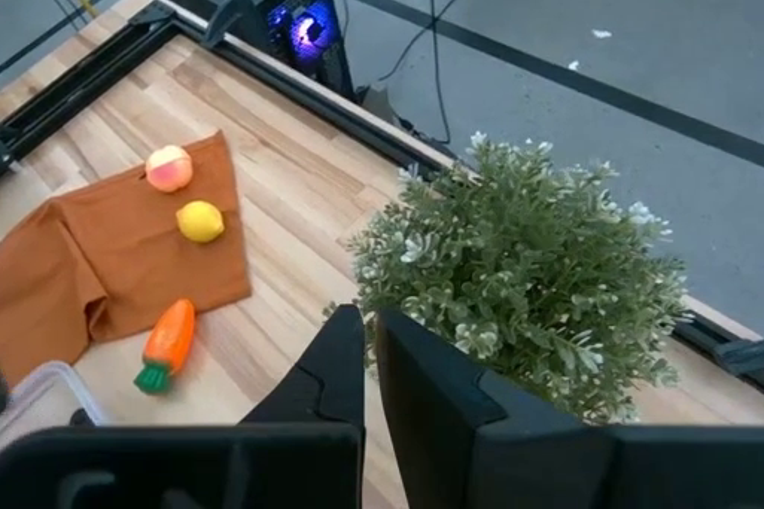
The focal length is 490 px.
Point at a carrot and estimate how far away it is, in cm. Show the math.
Location: (164, 347)
Endpoints: (148, 394), (188, 299)
Span in pixels = √((188 - 148)² + (394 - 299)²) = 103 px
Real span ≈ 9.3 cm
Depth = focal length × real span / span in pixels = 490 × 9.3 / 103 = 44.2 cm
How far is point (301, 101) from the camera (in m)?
0.599
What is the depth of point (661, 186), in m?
1.310
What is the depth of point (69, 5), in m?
2.570
